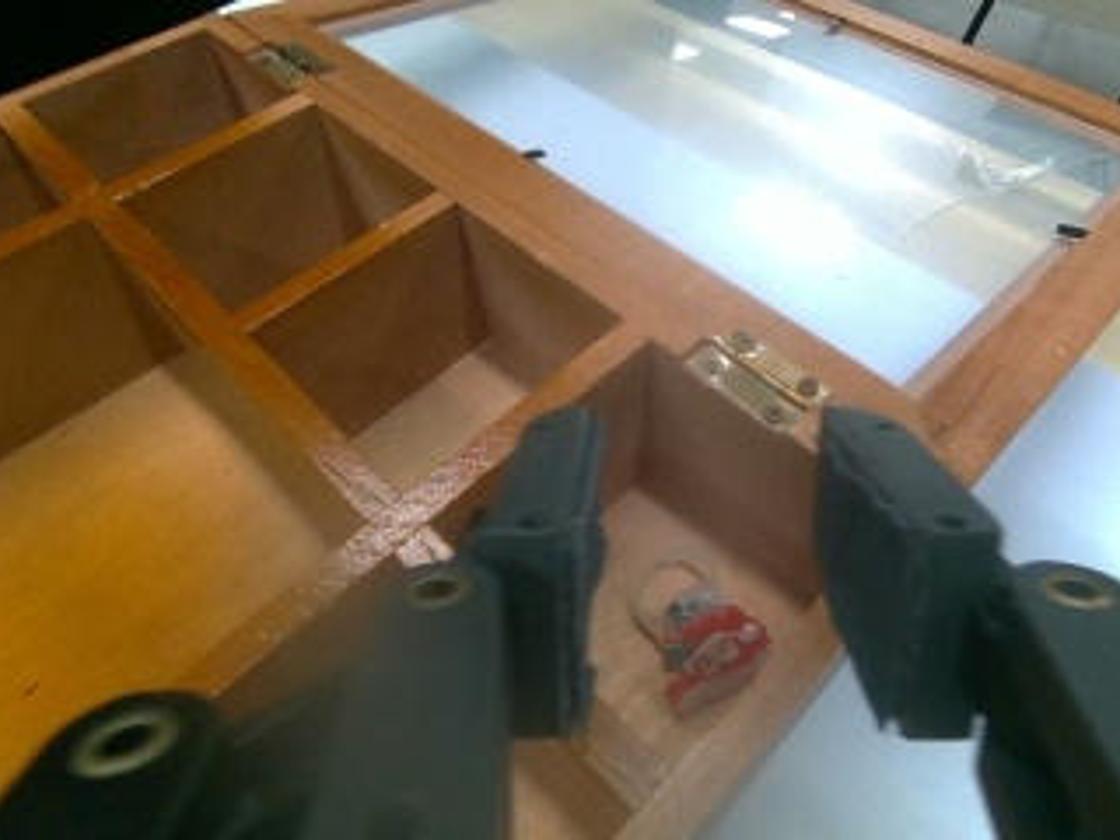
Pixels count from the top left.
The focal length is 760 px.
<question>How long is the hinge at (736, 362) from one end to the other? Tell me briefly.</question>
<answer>Roughly 2.4 centimeters.</answer>
